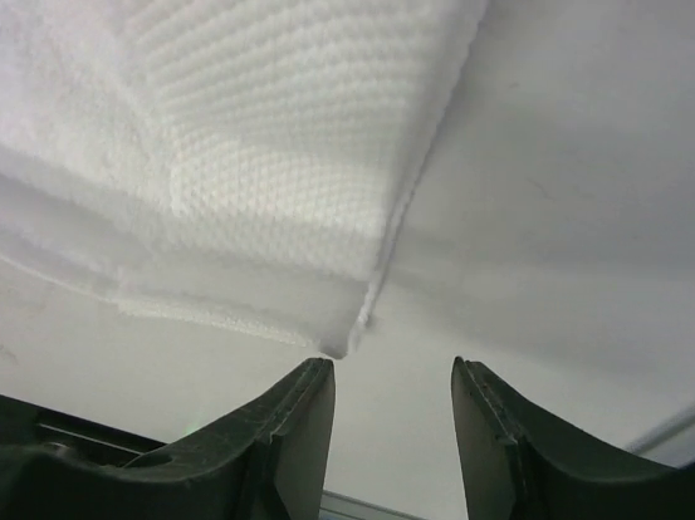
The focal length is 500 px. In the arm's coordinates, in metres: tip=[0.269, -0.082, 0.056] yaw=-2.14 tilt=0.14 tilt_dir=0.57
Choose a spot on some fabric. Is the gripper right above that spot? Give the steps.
Fabric: at (207, 160)
Where the gripper would land: (401, 262)
Gap right in the image ≈ -0.063 m
Gap up in the image ≈ 0.037 m
Image right, in the arm's axes = (cos(yaw), sin(yaw)) = (cos(-2.14), sin(-2.14)) = (-0.539, -0.842)
Image up, in the arm's axes = (-sin(yaw), cos(yaw)) = (0.842, -0.539)
Move = gap right * image right + gap up * image up = -0.063 * (-0.539, -0.842) + 0.037 * (0.842, -0.539) = (0.065, 0.033) m
New position = tip + move = (0.269, -0.082) + (0.065, 0.033) = (0.334, -0.049) m
Length of the move = sqrt(0.065^2 + 0.033^2) = 0.073 m
Lined up (within 0.02 m)? 0.073 >= 0.02, so no
